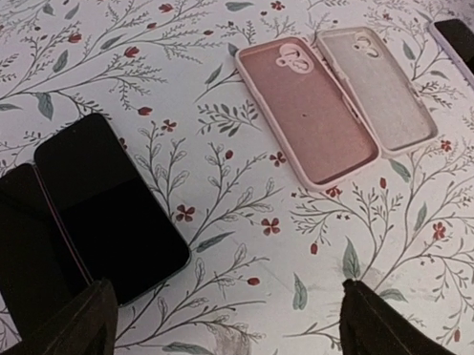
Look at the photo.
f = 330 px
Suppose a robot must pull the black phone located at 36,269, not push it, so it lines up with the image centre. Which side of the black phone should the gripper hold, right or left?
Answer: right
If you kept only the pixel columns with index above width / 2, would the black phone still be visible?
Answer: no
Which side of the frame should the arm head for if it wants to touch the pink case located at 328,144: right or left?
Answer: right
